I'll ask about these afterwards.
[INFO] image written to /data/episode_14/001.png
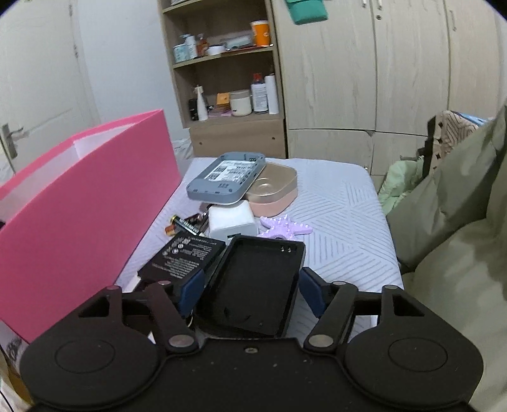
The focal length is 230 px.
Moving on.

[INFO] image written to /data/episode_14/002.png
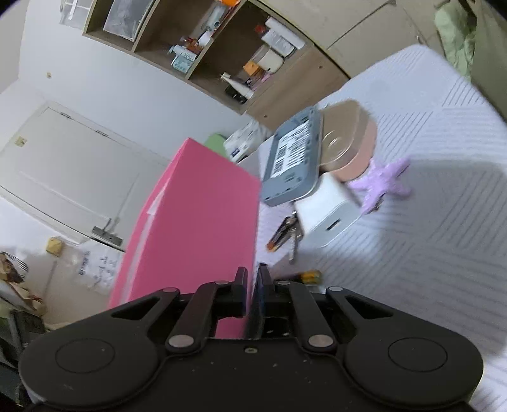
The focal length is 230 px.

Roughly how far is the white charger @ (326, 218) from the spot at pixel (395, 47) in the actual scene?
0.987 m
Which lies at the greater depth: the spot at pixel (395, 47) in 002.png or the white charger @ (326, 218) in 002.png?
The spot at pixel (395, 47) in 002.png
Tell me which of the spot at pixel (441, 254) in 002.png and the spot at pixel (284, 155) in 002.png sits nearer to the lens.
The spot at pixel (441, 254) in 002.png
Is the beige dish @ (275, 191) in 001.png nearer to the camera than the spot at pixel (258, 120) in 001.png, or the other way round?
The beige dish @ (275, 191) in 001.png
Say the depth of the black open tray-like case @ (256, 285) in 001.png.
0.163 m
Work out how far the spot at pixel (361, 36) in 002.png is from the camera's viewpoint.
0.625 m
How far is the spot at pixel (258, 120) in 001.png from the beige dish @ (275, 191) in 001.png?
0.870 m
